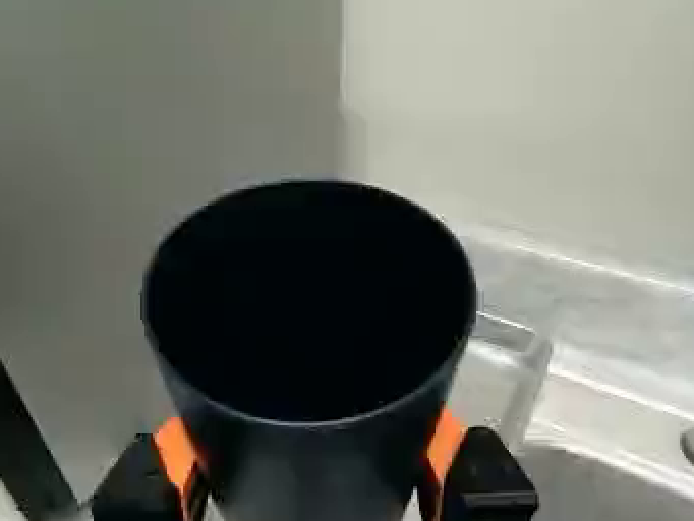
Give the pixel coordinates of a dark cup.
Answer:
(320,517)

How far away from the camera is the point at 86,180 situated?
24.2 cm

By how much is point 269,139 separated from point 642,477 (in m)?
0.385

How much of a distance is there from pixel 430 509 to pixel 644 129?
39.2cm

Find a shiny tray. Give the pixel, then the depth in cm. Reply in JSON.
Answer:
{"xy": [511, 361], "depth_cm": 46.4}

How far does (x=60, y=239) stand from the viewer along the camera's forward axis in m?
0.235

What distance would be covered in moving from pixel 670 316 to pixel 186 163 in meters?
0.422

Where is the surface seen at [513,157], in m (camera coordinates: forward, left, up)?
(0.479, -0.153, 0.092)

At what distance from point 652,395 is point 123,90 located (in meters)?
0.480

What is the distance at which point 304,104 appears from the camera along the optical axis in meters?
0.412

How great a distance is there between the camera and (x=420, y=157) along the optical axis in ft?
1.705

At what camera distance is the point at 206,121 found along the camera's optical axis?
0.312m

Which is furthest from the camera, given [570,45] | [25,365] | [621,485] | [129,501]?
[570,45]

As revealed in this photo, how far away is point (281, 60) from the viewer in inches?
14.56

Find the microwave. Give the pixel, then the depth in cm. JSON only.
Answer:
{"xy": [129, 121], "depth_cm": 25.8}

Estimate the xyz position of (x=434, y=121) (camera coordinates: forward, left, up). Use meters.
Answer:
(0.498, -0.083, 0.132)

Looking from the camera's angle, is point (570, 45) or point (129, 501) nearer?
point (129, 501)

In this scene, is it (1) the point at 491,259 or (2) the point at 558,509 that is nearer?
(2) the point at 558,509

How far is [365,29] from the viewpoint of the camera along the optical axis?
49.6cm

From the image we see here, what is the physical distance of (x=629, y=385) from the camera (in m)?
0.454
